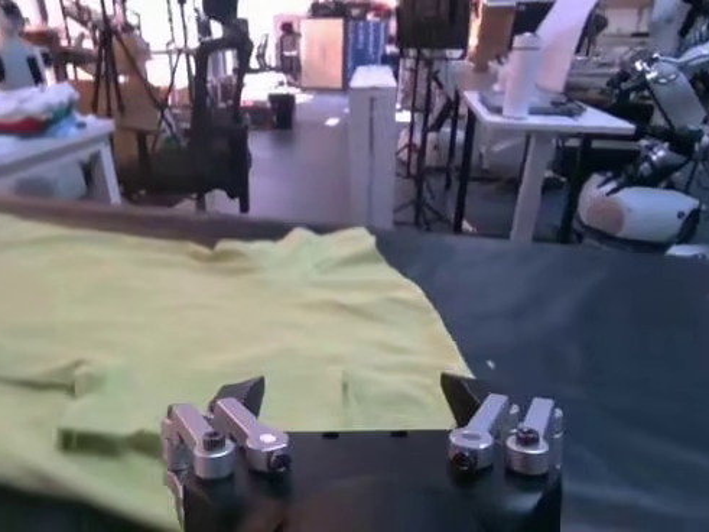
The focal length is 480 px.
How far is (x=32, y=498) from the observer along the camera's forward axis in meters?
0.25

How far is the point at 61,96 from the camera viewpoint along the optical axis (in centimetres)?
108.1

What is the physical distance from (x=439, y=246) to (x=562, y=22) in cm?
214.3

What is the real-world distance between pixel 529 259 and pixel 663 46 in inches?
95.18

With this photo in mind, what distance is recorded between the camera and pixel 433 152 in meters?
3.62

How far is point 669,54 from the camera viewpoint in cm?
231.3

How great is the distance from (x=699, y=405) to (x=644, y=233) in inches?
97.75

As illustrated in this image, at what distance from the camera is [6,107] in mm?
1001

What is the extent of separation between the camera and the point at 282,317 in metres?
0.41

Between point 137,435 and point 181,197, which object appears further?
point 181,197

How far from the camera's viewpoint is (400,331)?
0.39 meters

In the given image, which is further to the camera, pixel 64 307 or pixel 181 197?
pixel 181 197

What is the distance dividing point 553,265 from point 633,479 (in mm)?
276

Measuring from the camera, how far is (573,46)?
2010mm

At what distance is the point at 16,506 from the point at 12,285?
27.5 centimetres

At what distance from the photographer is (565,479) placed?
0.27 meters

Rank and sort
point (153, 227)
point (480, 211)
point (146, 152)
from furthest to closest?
point (480, 211) > point (146, 152) > point (153, 227)

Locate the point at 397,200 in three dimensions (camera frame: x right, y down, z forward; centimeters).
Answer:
(27.7, -42.5, 311.2)

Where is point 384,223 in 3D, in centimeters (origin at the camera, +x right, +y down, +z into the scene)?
(7.8, -11.1, 125.8)

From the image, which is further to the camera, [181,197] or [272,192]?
[272,192]

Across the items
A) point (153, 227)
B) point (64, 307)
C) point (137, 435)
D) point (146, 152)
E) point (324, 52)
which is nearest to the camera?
point (137, 435)

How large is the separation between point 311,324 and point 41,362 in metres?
0.21

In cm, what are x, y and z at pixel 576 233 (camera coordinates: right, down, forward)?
(116.8, -17.0, 255.5)
